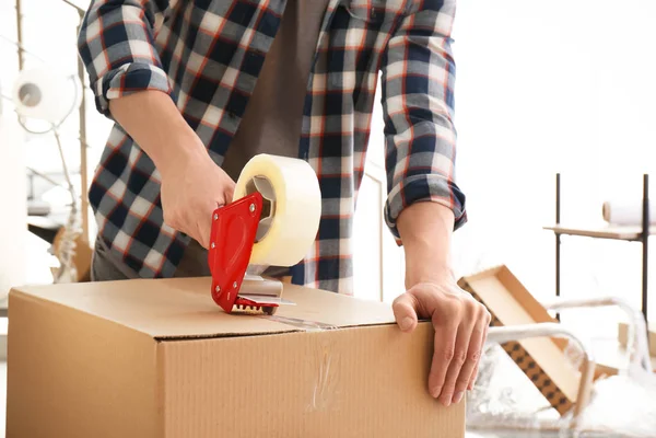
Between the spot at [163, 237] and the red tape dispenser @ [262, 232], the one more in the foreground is the red tape dispenser @ [262, 232].
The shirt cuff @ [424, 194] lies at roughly 1.5 meters from the camera.
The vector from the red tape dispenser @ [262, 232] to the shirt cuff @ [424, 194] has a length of 0.4 meters.
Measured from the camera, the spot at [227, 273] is 1.2 meters away.
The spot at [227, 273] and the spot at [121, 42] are 0.4 meters apart.
